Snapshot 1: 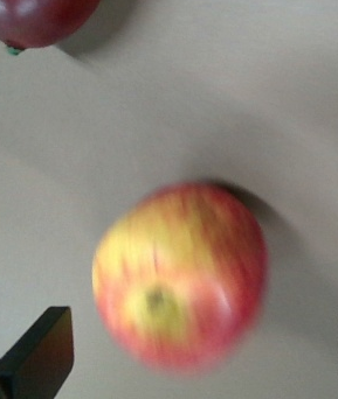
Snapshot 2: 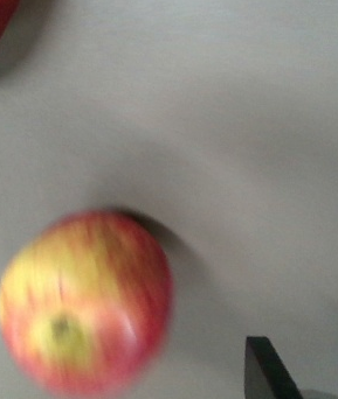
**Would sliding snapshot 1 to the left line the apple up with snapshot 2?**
Yes.

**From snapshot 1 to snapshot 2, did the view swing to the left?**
No.

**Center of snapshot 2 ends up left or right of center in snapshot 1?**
Right.

